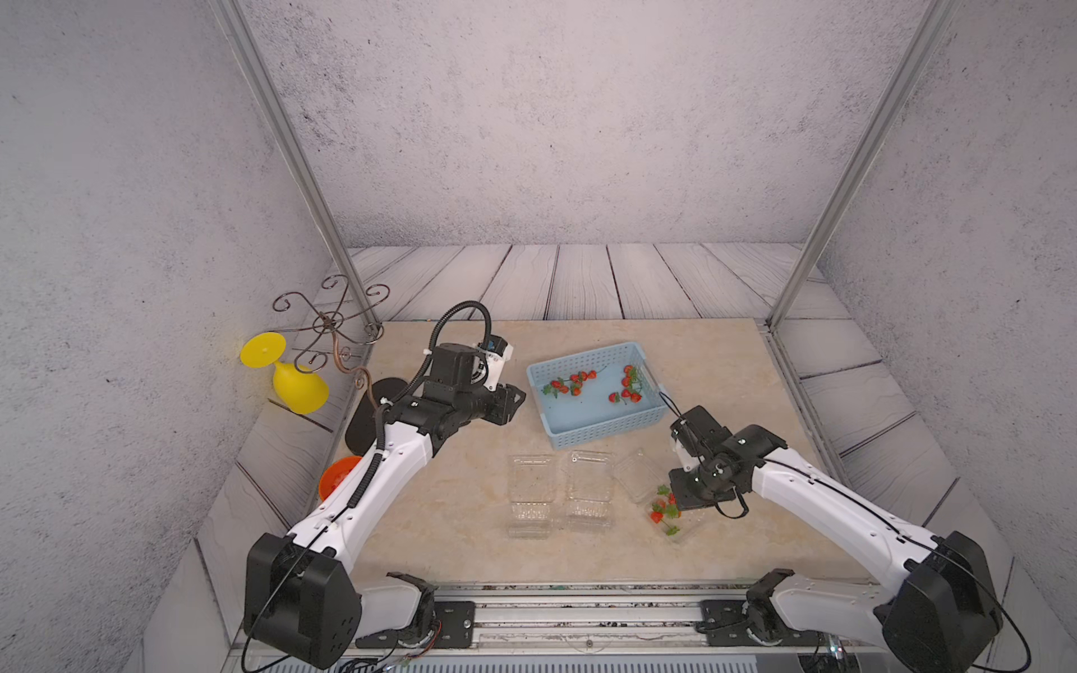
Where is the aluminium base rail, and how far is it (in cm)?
(553, 614), 76.0 cm
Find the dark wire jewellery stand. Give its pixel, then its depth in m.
(331, 319), 0.802 m
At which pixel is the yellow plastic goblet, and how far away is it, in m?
(299, 389), 0.789 m
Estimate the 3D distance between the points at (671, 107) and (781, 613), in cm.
90.6
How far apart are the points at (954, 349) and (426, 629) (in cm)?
99.0
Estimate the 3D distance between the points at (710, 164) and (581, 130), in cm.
29.6
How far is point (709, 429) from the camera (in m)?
0.65
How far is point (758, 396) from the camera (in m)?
1.07
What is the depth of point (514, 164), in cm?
92.8
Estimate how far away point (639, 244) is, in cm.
108.2
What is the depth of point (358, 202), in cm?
99.0
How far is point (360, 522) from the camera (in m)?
0.45
